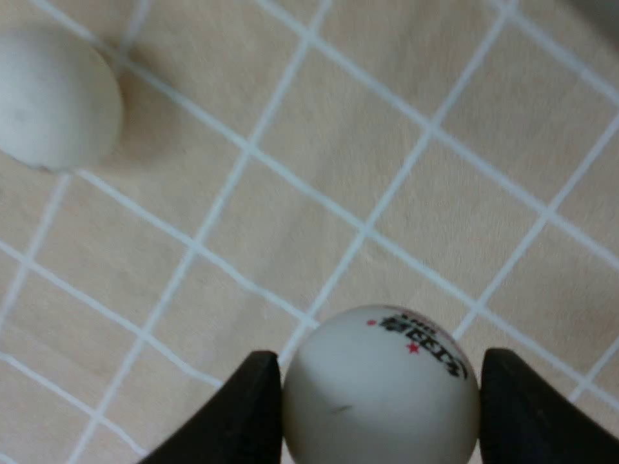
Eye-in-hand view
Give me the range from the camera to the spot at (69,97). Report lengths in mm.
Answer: 172mm
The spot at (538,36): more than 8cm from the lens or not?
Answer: Yes
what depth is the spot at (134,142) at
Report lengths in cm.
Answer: 20.7cm
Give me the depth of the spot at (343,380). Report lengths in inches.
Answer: 3.9in
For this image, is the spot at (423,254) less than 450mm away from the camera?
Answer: Yes
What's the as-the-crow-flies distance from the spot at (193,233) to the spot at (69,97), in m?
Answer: 0.062m
